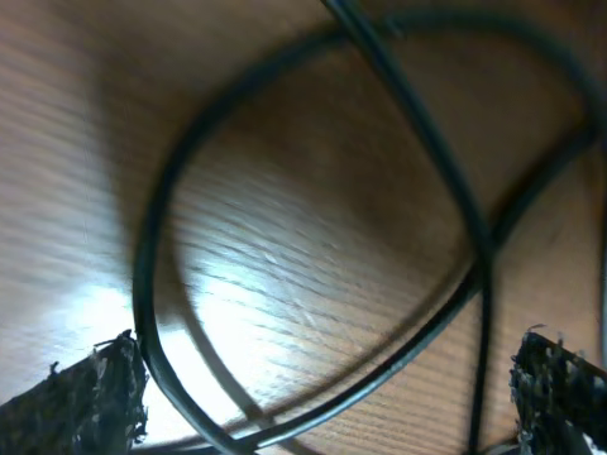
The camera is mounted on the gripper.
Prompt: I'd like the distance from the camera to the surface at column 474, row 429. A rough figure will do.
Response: about 136 millimeters

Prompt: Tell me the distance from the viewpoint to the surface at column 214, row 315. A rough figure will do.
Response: about 113 millimeters

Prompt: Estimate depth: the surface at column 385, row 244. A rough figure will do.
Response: about 110 millimeters

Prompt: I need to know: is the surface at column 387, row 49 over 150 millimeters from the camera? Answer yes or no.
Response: no

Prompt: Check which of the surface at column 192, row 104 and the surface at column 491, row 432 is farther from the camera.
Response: the surface at column 491, row 432

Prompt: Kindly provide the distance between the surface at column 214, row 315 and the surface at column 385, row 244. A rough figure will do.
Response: about 50 millimeters

